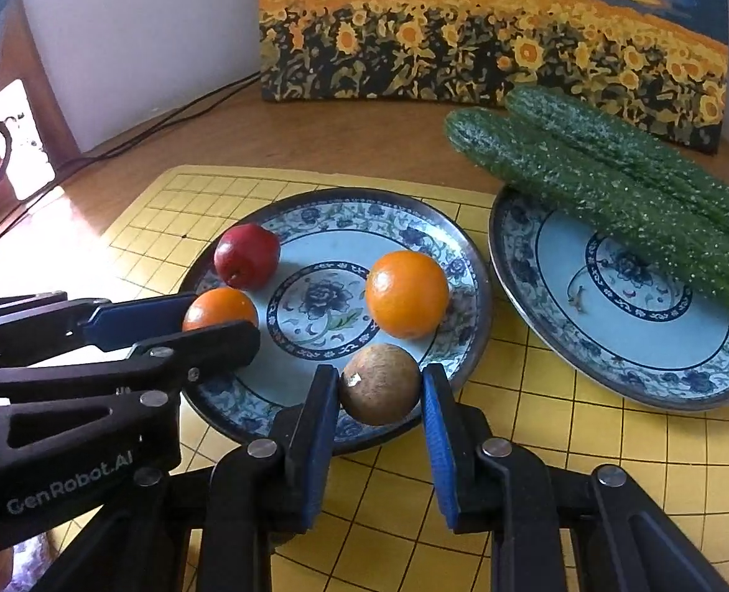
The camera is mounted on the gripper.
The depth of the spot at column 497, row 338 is 6.3 inches.
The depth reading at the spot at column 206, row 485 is 2.7 inches.
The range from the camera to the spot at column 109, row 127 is 16.0 inches.
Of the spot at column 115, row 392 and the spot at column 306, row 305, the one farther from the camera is the spot at column 306, row 305.
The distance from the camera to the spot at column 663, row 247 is 5.1 inches.
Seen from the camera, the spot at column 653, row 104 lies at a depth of 9.7 inches.
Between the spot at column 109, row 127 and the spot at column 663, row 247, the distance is 23.5 inches.
